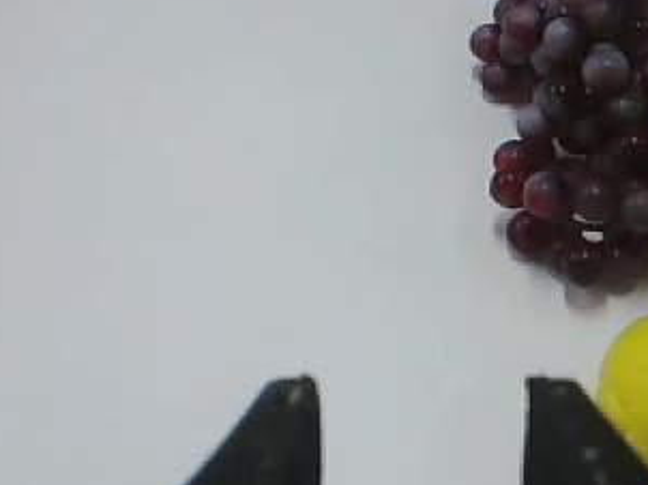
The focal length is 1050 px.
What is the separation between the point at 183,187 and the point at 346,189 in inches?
2.80

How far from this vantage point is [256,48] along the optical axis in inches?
20.20

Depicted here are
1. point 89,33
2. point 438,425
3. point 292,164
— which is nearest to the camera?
point 438,425

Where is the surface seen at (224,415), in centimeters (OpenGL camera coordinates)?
(-3.6, -6.2, -38.9)

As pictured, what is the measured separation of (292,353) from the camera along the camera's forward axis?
402mm

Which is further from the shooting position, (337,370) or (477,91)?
(477,91)

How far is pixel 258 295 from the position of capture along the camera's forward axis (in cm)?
42.1

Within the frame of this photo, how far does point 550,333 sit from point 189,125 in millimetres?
193

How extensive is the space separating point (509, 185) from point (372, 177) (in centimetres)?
6.9

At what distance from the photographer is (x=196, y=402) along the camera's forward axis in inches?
15.49

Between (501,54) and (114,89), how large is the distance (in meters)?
0.185

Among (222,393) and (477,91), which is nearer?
(222,393)

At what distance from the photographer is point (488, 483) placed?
359 mm

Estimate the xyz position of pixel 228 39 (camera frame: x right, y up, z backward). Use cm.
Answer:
(-4.7, 10.0, -52.0)

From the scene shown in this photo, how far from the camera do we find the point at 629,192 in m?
0.382

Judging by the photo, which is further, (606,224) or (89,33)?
(89,33)

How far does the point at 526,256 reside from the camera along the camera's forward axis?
415 millimetres

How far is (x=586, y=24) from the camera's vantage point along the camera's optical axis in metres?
0.404

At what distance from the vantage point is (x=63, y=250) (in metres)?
0.448

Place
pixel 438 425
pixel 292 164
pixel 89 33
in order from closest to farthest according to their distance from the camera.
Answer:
pixel 438 425 < pixel 292 164 < pixel 89 33

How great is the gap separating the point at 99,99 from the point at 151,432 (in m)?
0.182

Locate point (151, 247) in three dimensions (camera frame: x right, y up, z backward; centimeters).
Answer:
(-7.1, -0.2, -44.3)

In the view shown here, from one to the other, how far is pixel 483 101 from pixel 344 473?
188 mm
